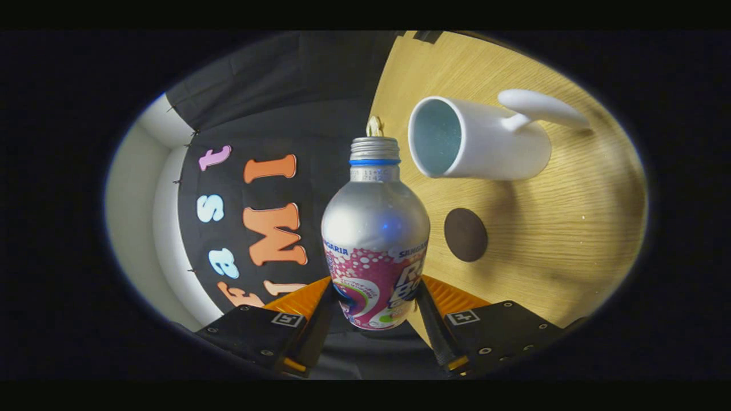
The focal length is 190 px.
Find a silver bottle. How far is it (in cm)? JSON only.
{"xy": [374, 218], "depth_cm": 8.6}
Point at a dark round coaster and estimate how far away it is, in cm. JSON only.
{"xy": [470, 249], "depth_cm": 17.6}
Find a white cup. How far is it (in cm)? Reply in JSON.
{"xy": [478, 140], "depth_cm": 7.3}
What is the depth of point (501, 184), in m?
0.12
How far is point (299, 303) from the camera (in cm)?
9.3
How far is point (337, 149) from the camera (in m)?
0.63
